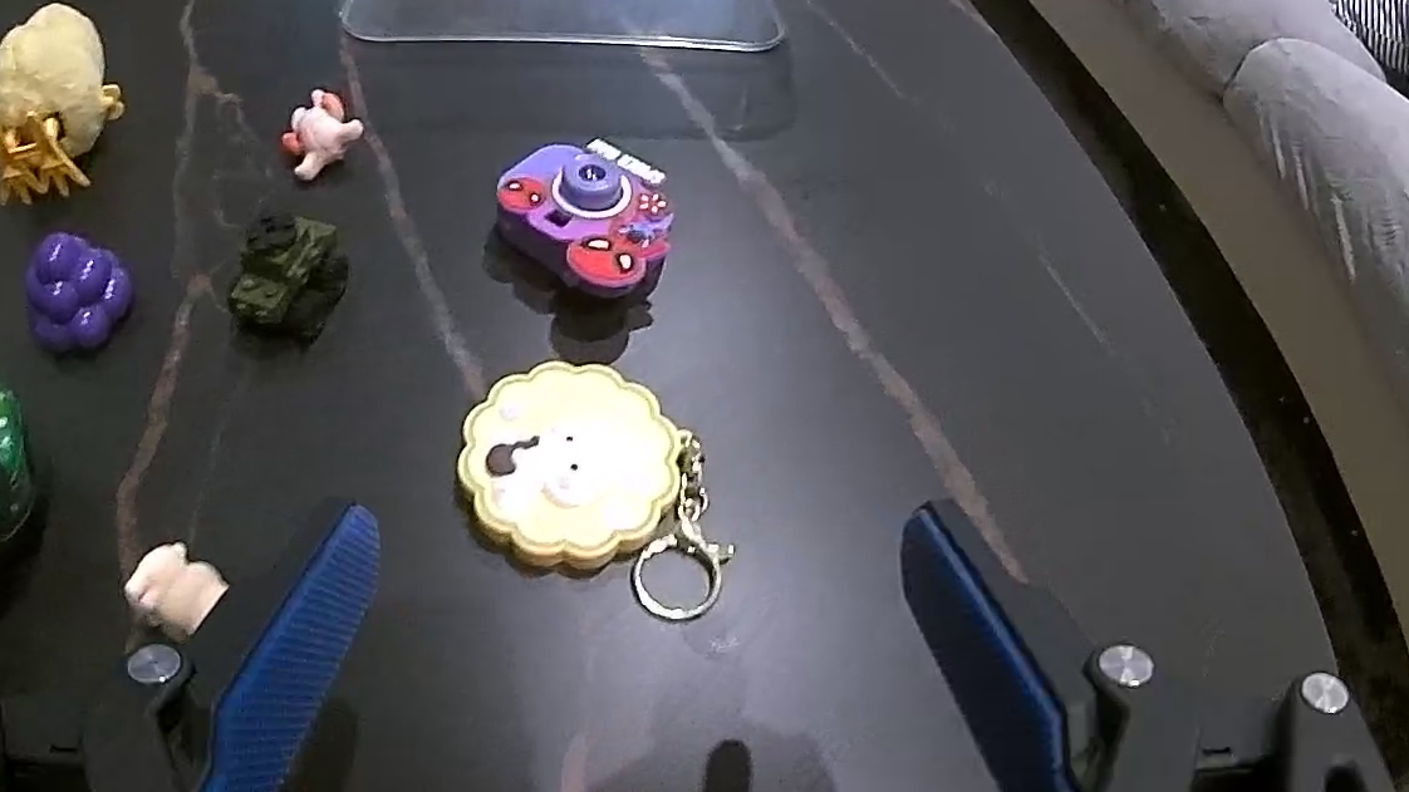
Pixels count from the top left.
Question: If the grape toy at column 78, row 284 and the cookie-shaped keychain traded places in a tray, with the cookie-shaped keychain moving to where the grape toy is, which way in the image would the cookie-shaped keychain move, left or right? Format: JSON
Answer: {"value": "left"}

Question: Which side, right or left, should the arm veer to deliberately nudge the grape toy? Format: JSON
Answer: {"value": "left"}

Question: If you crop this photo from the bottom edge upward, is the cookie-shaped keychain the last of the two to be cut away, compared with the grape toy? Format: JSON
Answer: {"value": "no"}

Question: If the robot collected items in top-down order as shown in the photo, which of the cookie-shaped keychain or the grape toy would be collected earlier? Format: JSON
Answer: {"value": "the grape toy"}

